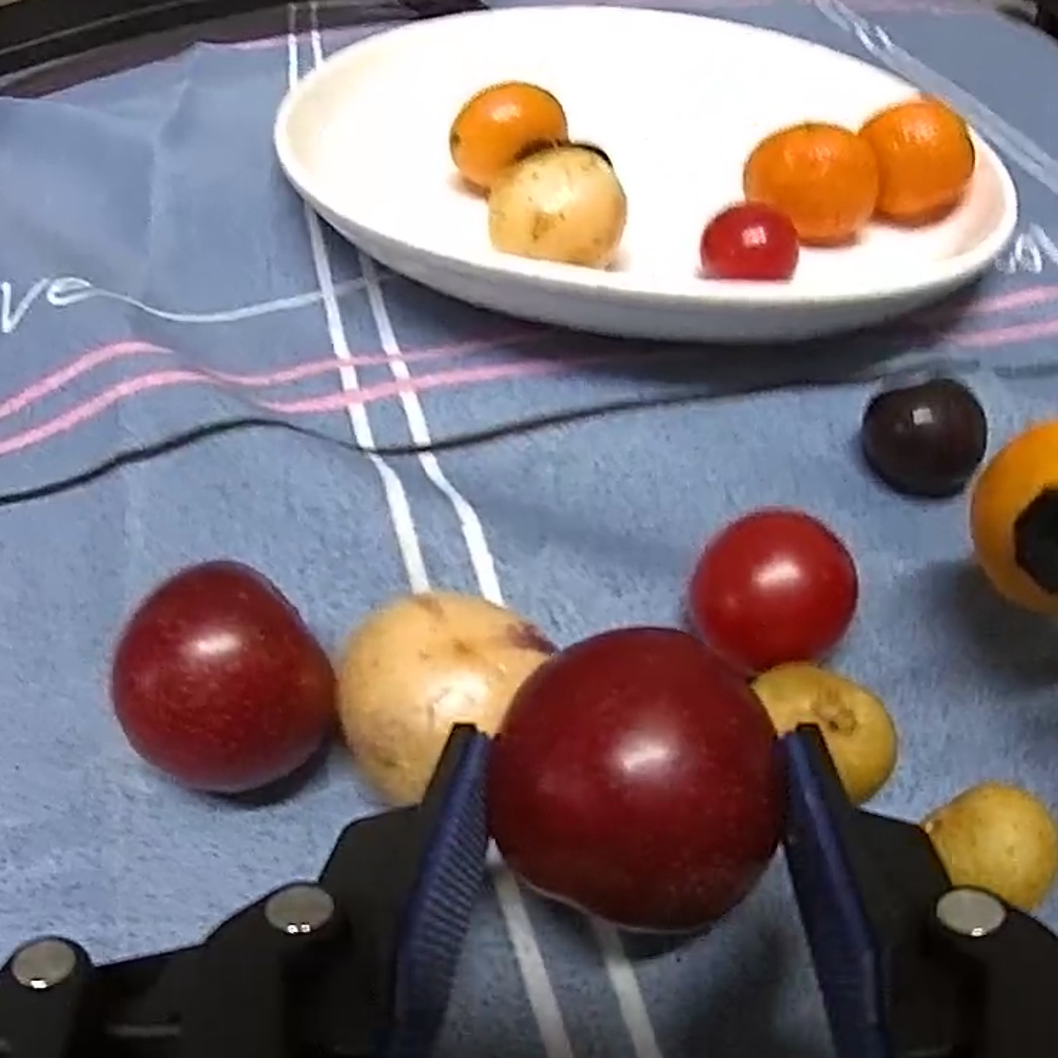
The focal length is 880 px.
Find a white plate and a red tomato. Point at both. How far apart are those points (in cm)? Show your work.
White plate: pixel (675, 92), depth ≈ 34.8 cm
Red tomato: pixel (770, 596), depth ≈ 15.5 cm
Gap across the image ≈ 19.8 cm
Depth gap = 34.8 - 15.5 = 19.3 cm
Straight-line distance = √(gap across the image² + depth gap²) = √(19.8² + 19.3²) = 27.7 cm
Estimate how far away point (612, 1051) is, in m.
0.117
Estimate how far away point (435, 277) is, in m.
0.212
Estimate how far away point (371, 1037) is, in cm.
6.3
